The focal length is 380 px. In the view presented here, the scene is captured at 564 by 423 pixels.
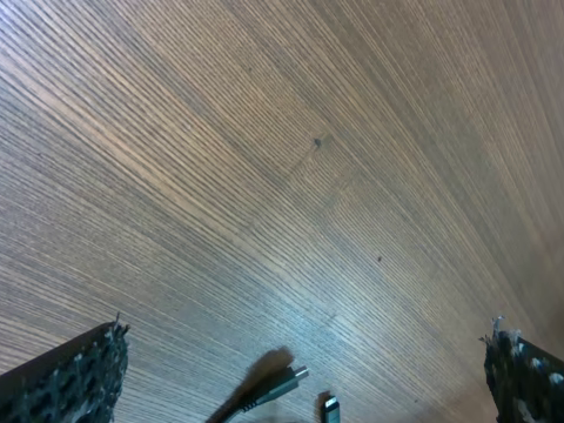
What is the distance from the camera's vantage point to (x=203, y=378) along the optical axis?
0.247 m

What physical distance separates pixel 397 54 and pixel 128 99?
17.6 centimetres

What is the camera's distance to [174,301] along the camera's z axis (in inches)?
8.92

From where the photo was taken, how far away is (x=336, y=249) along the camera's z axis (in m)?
0.271

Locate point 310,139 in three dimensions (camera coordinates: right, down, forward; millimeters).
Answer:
(19, -46, 242)

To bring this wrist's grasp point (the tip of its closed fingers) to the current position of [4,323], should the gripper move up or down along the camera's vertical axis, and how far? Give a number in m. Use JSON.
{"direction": "down", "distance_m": 0.020}

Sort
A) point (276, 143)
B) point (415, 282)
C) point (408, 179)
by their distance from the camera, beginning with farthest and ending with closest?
point (415, 282) → point (408, 179) → point (276, 143)

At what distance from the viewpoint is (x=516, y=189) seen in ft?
1.163

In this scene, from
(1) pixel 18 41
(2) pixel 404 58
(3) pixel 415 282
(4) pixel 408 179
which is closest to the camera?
(1) pixel 18 41

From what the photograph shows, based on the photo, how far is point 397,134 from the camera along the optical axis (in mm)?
272

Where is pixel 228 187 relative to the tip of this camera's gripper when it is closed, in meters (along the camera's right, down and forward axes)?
(-0.037, -0.048, 0.130)

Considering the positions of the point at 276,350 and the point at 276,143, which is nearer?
the point at 276,143

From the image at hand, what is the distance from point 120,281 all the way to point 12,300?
0.153 feet

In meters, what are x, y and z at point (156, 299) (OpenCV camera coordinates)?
(-0.070, 0.050, 0.221)

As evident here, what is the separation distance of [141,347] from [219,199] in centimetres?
9.6

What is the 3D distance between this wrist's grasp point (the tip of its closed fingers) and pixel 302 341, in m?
0.192

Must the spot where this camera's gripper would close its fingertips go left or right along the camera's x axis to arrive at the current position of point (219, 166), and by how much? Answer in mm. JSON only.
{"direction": "left", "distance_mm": 42}

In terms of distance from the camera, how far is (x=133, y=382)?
0.227 m

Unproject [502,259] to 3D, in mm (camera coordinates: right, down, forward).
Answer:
(225, 49, 371)

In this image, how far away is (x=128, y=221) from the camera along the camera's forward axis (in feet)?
0.673

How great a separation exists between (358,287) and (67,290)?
191mm

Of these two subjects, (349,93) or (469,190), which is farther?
(469,190)

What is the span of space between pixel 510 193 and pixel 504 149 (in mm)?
47

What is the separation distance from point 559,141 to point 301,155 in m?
0.306

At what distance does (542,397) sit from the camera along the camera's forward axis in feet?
0.231

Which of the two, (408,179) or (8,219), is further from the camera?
(408,179)

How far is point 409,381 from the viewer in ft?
1.135
